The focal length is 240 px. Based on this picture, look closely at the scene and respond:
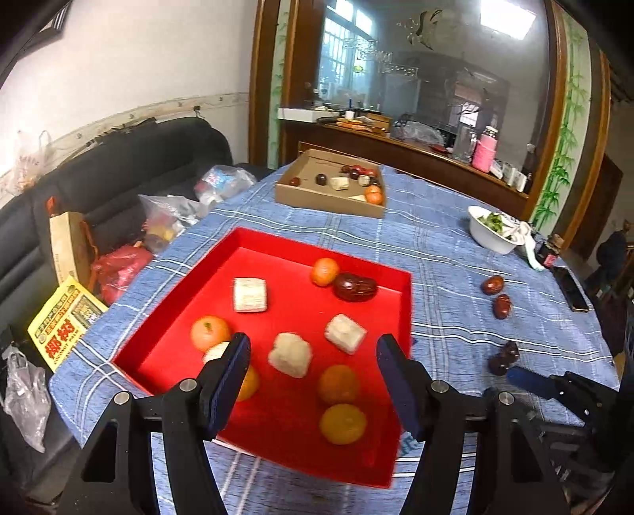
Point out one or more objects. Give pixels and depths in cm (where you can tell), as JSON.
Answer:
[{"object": "black sofa", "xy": [99, 186]}, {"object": "dark red date", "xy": [354, 286], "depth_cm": 25.8}, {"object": "red tray", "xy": [257, 246], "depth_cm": 31.5}, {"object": "cardboard box", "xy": [329, 194]}, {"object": "phone", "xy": [570, 287]}]

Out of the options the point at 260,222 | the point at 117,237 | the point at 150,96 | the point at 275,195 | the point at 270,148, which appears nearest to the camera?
the point at 260,222

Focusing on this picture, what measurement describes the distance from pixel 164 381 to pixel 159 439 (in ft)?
0.186

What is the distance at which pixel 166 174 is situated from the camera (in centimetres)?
87.6

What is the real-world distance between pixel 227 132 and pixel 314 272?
57.72 inches

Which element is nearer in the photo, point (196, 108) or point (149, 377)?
point (149, 377)

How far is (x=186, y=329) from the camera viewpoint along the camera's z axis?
0.708 ft

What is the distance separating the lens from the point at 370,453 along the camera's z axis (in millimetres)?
148

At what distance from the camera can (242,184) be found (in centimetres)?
90.7

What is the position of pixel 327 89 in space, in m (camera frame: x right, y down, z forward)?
(0.078, -0.976, 1.024)

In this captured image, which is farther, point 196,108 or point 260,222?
point 196,108

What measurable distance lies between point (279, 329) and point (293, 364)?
5.8cm

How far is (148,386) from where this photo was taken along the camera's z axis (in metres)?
0.160

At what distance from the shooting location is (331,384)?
0.172 meters

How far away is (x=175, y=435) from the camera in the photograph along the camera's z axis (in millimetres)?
48

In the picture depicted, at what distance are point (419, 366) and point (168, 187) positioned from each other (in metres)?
1.128

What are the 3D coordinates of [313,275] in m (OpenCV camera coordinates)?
(0.000, 0.003, 0.274)

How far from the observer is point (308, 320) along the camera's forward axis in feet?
0.807
